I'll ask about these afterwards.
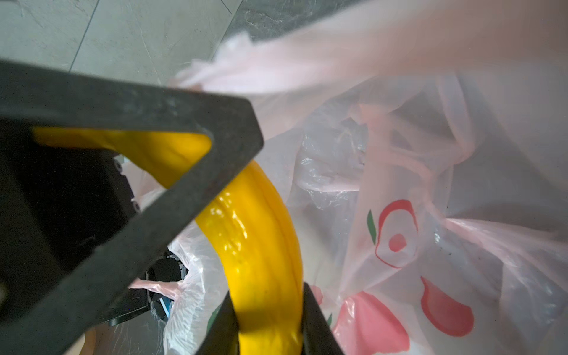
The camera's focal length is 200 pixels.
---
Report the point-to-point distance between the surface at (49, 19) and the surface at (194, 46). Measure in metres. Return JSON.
{"value_m": 0.250}

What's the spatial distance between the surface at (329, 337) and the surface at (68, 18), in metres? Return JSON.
{"value_m": 0.560}

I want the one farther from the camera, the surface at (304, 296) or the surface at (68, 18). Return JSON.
{"value": "surface at (68, 18)"}

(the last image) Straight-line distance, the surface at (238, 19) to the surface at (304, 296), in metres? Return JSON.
{"value_m": 0.511}

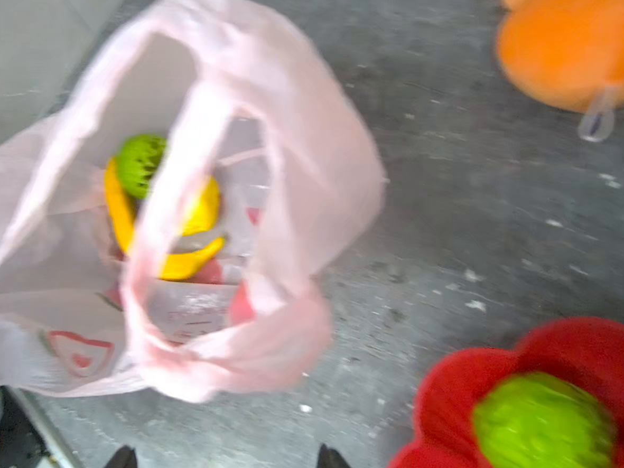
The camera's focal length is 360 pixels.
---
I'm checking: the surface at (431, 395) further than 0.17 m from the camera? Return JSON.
{"value": true}

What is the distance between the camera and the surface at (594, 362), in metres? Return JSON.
{"value_m": 0.293}

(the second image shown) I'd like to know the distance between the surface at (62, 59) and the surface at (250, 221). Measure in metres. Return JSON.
{"value_m": 0.479}

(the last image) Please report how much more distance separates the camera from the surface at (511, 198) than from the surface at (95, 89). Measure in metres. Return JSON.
{"value_m": 0.208}

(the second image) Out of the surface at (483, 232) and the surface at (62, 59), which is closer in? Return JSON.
{"value": "surface at (483, 232)"}

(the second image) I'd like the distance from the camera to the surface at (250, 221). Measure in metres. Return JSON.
{"value_m": 0.386}

